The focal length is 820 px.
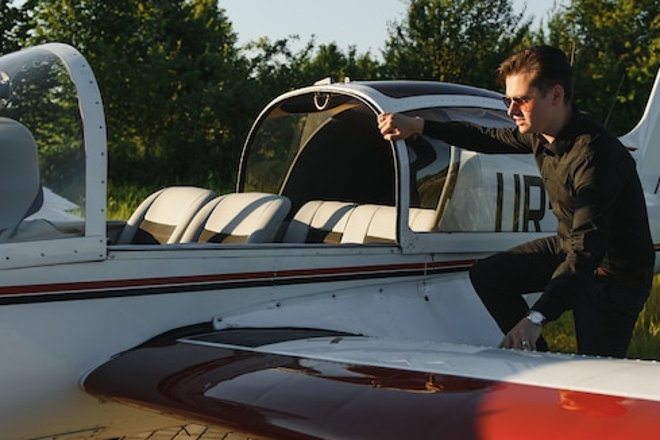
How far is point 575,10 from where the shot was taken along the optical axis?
2823cm

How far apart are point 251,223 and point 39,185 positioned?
3.79 ft

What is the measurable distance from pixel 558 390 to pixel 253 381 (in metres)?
0.98

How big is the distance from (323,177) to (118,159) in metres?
1.26

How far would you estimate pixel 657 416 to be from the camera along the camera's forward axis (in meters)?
2.11

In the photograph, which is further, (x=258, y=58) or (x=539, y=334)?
(x=258, y=58)

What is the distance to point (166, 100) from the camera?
50.7 ft

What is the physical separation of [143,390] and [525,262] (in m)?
1.73

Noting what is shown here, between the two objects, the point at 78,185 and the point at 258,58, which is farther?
the point at 258,58

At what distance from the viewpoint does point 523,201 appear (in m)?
4.72

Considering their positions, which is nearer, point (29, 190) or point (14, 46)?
point (29, 190)

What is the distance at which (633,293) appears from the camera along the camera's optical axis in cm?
325

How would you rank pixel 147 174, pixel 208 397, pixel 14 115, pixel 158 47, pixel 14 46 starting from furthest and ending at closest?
pixel 158 47
pixel 14 46
pixel 147 174
pixel 14 115
pixel 208 397

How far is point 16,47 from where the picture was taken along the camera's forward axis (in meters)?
15.6

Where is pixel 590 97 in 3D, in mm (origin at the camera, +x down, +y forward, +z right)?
(-3635, 24222, 7752)

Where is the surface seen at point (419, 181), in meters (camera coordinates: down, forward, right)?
(-0.20, 4.20, 0.46)

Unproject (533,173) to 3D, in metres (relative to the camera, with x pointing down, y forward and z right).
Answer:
(-0.27, 4.79, 1.20)

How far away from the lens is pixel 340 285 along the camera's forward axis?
3.89 m

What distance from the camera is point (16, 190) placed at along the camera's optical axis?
3.00 metres

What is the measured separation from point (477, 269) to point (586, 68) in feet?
77.9

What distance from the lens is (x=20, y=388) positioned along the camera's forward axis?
2.91 meters

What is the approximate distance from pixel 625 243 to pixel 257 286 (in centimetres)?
155

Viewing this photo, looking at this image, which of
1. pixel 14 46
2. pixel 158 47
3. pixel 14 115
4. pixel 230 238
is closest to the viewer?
pixel 14 115
